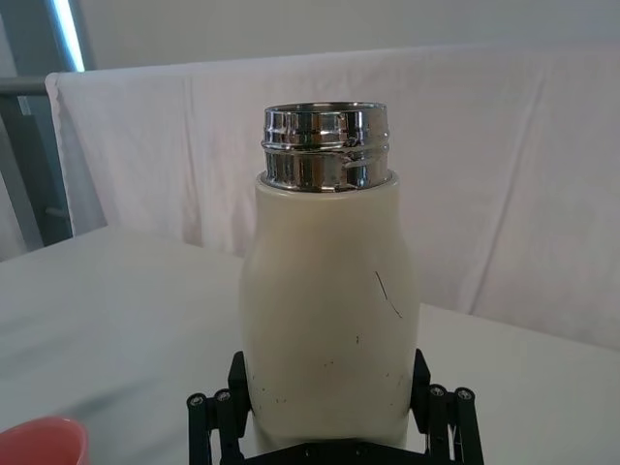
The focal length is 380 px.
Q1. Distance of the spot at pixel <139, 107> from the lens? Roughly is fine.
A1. 29 inches.

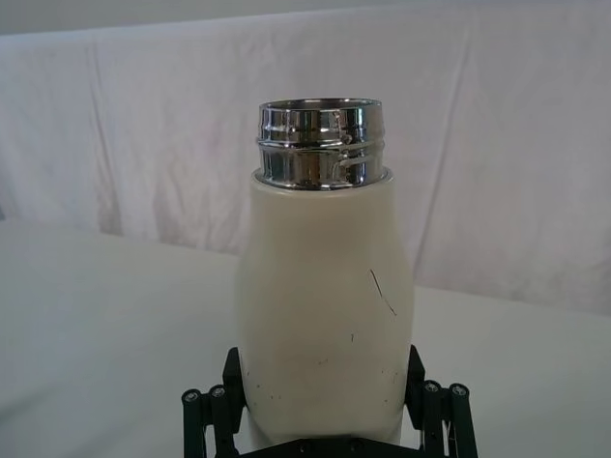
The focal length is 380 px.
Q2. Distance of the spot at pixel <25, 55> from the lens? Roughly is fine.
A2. 25 inches.

